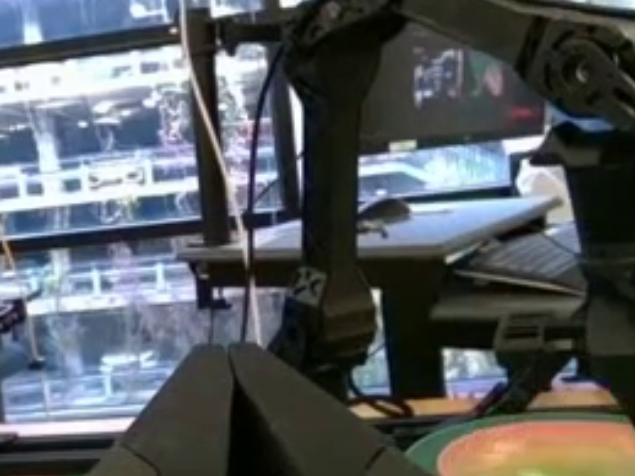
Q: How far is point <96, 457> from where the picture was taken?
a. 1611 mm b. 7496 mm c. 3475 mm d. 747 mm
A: d. 747 mm
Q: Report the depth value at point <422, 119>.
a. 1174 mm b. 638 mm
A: a. 1174 mm
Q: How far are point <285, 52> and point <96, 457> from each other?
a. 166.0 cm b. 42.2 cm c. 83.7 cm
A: b. 42.2 cm
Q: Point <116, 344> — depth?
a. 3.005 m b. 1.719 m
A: a. 3.005 m
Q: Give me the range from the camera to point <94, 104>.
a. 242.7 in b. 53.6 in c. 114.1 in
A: c. 114.1 in
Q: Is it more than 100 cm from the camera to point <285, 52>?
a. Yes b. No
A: b. No
